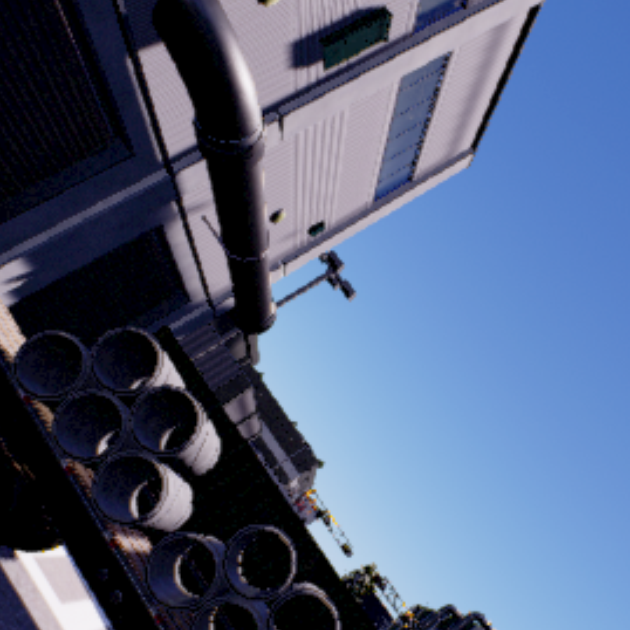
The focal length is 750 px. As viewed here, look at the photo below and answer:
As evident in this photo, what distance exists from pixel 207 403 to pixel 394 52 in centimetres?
859

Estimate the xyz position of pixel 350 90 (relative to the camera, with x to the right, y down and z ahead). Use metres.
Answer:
(0.88, -4.78, 16.34)

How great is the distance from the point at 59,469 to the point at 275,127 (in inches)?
350

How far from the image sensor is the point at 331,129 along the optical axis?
17906mm

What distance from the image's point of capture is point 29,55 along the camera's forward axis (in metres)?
11.3

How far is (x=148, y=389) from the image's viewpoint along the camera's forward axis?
9293 millimetres

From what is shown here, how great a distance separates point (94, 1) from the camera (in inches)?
422

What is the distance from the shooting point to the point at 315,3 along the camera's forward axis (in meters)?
13.5

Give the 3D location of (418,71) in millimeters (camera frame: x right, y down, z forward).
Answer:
(2627, -5845, 18217)

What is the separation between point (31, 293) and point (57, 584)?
6722 mm

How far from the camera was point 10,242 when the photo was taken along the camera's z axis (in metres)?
14.4

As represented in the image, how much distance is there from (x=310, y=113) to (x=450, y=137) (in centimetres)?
804

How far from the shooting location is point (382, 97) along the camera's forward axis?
18011 millimetres

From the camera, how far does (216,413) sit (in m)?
16.5

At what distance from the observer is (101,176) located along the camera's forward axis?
14280mm

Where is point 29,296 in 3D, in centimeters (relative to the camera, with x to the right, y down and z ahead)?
(-575, -33, 1638)
